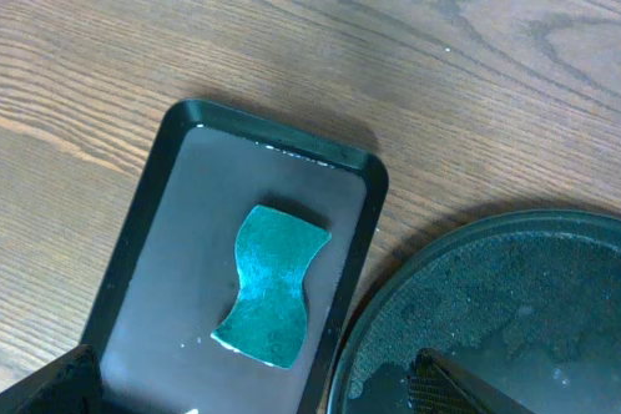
### What forward advance puts the fingertips level with the black tray seen at 231,162? Answer in a sentence.
I'd say 27.8 centimeters.

### What forward advance puts the fingertips level with the green sponge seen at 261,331? Answer in a sentence.
I'd say 17.5 centimeters.

### how much left or right till im lined up with the black tray seen at 231,162
Tell me briefly.
Around 2.1 centimeters to the left.

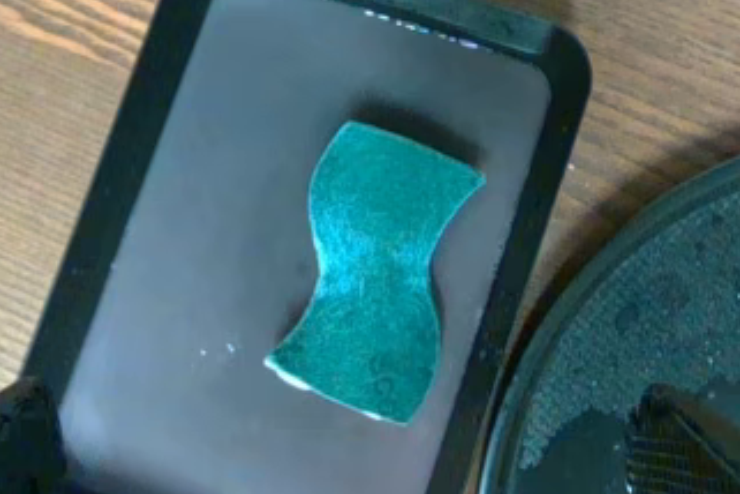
### What forward advance puts the fingertips level with the green sponge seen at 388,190? Answer in a sentence.
I'd say 21.1 centimeters.

### What forward advance puts the fingertips level with the black tray seen at 300,42? Answer in a sentence.
I'd say 27.8 centimeters.

### how much left or right till im lined up with the green sponge
Tell me briefly.
Around 1.9 centimeters to the right.

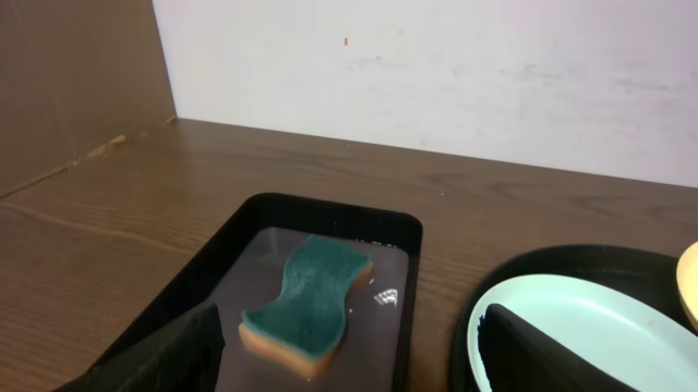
### What forward advance puts the fingertips level with the black tray seen at 636,271? Answer in a sentence.
I'd say 21.1 centimeters.

### What forward advance puts the fingertips level with the green sponge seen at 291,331? Answer in a sentence.
I'd say 11.1 centimeters.

### how much left or right till im lined up with the black tray seen at 636,271
Tell me briefly.
Around 28.4 centimeters to the right.

